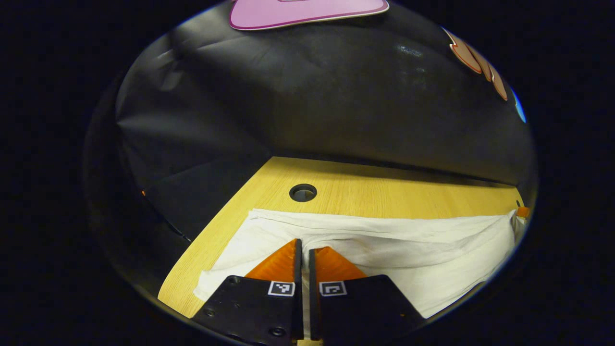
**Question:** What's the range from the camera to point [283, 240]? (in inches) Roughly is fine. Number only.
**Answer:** 7

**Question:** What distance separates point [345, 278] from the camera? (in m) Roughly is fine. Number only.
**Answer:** 0.08

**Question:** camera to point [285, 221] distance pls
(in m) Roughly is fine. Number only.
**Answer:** 0.20

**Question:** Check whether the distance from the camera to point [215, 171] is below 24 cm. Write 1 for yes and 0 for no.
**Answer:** 0

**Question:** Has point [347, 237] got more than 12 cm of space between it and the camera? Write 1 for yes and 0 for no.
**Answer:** 1

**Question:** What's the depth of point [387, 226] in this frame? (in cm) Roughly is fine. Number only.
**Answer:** 18

